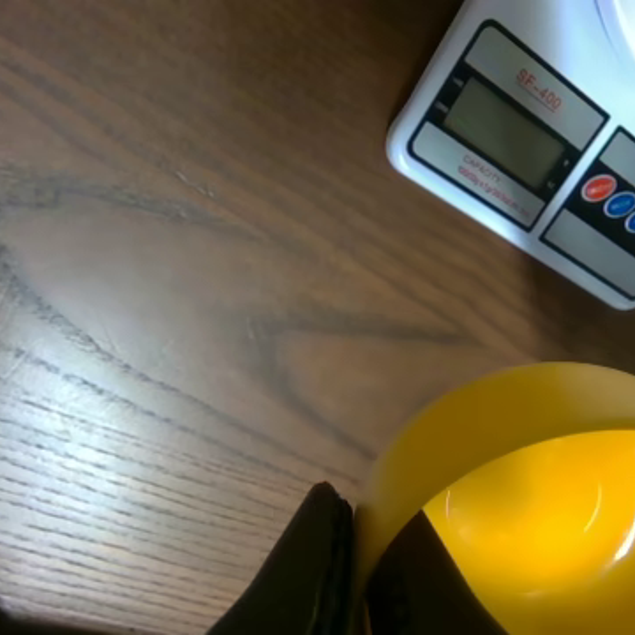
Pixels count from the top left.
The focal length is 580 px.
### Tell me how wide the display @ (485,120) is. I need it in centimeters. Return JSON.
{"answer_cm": 2.0}

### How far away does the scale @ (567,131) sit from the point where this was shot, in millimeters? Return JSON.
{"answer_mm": 227}

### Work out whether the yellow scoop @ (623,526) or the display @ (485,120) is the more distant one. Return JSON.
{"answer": "display"}

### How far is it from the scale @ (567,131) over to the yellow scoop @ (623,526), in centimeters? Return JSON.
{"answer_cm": 16.8}

